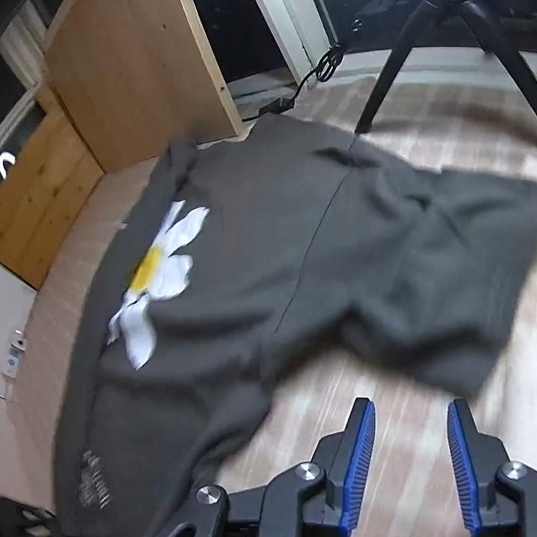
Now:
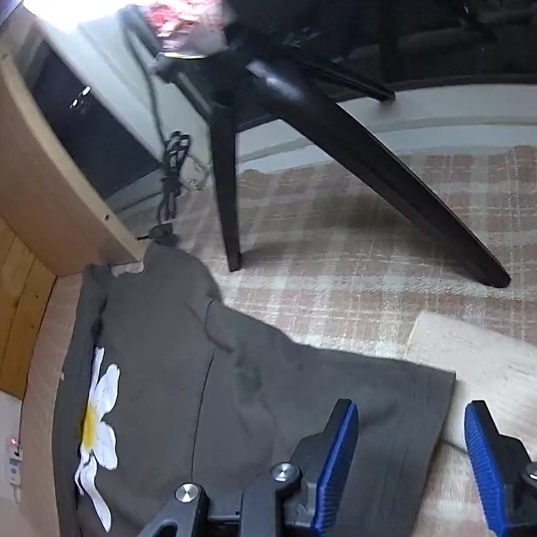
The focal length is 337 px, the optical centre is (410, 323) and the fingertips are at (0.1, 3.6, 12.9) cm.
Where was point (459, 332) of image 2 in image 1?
out of view
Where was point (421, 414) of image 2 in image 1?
[532, 205]
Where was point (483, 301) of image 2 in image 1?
out of view
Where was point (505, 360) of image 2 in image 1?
out of view
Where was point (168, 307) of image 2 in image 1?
[288, 153]
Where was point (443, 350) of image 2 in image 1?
out of view
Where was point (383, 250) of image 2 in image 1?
[493, 132]
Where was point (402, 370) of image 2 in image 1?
[521, 182]
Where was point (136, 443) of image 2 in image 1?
[219, 264]
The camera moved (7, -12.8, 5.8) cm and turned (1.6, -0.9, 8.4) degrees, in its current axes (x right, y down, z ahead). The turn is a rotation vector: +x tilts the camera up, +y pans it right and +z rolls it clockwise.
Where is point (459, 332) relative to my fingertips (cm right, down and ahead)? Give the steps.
Match in image 1: out of view, so can't triangulate
Estimated depth: about 16.6 cm
Right of the camera = (x - centre x) * depth / focal length = (459 - 410) * 16.6 / 337 = 2.4 cm
Down from the camera = (y - centre y) * depth / focal length = (332 - 323) * 16.6 / 337 = 0.4 cm
Offset = (right, down, depth) - fingertips = (2.4, 0.4, 16.6) - (0.1, 3.6, 12.9) = (2.3, -3.2, 3.7) cm
Is that point where the fingertips would close? no
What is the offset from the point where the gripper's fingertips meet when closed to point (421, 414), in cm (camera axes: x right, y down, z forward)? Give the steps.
Match in image 1: (532, 205)
Lens distortion: too large to triangulate
Estimated depth: about 15.6 cm
Right of the camera = (x - centre x) * depth / focal length = (421 - 410) * 15.6 / 337 = 0.5 cm
Down from the camera = (y - centre y) * depth / focal length = (414 - 323) * 15.6 / 337 = 4.2 cm
Offset = (right, down, depth) - fingertips = (0.5, 4.2, 15.6) - (0.1, 3.6, 12.9) = (0.4, 0.6, 2.7) cm
Is that point where the fingertips would close? no
